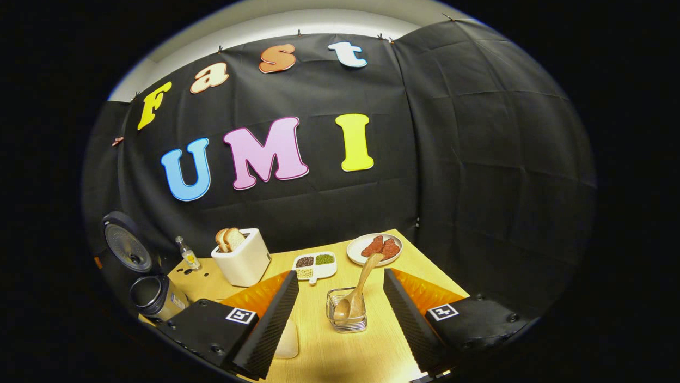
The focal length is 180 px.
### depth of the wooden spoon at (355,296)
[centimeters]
About 27.2 cm.

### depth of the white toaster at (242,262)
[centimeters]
About 43.7 cm.

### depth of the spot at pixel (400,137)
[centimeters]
About 86.2 cm.

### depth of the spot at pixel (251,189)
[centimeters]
About 71.2 cm.

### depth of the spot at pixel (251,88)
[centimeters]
About 62.2 cm.

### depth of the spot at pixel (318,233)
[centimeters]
About 82.5 cm.

